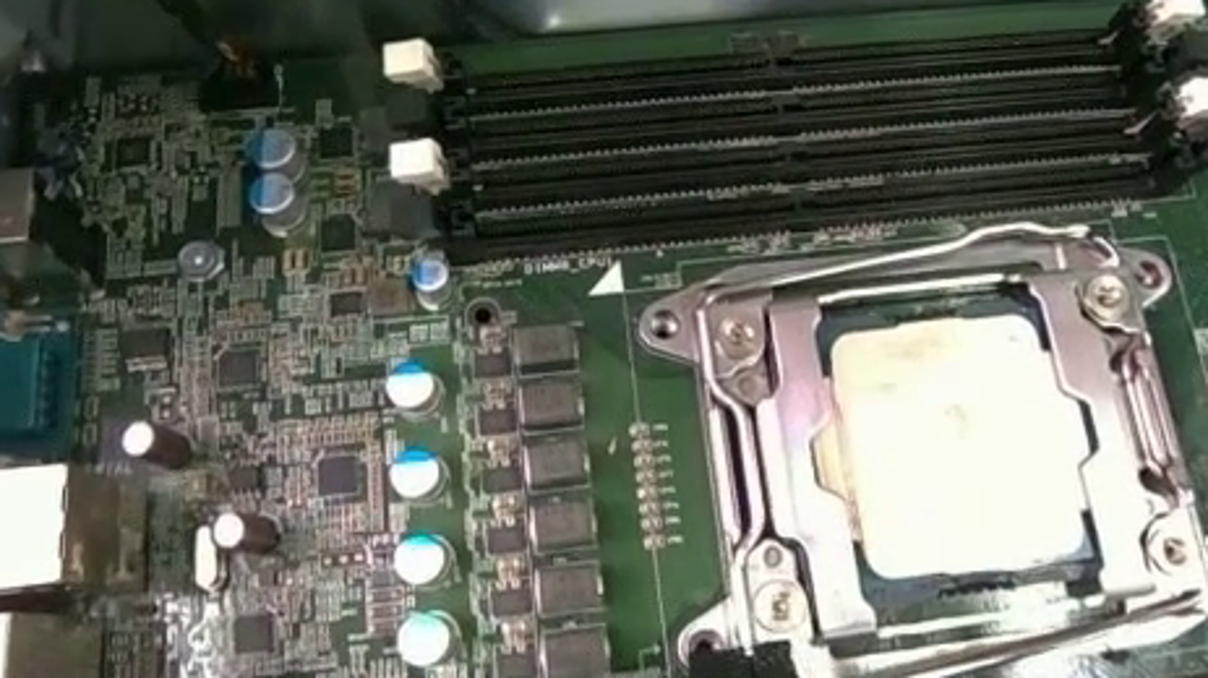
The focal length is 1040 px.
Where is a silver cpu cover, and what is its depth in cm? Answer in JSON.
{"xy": [940, 415], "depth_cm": 17.9}
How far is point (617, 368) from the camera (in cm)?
18.6
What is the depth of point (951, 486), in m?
0.18
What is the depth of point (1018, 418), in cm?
18.0
